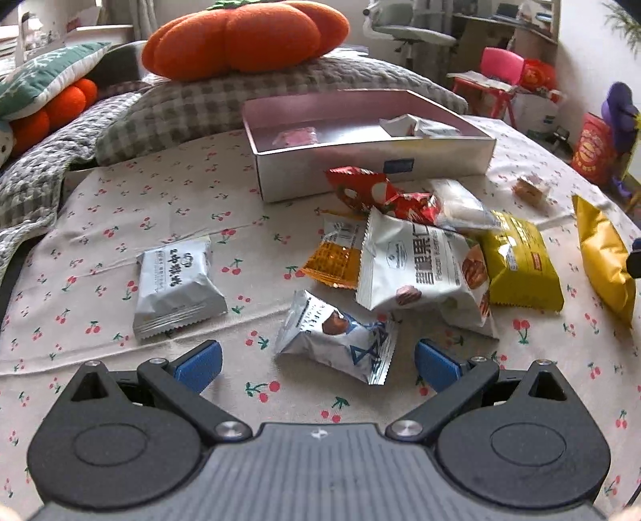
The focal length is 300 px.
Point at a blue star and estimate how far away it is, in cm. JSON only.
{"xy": [337, 339], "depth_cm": 14.3}
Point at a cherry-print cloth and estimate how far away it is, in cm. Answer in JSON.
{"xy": [120, 225], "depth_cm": 24.1}
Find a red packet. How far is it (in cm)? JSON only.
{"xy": [377, 192], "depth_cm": 19.6}
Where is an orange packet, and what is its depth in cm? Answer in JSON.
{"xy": [335, 257], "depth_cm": 18.7}
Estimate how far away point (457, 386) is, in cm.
7.5
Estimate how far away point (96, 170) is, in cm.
31.5
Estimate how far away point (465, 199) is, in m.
0.187
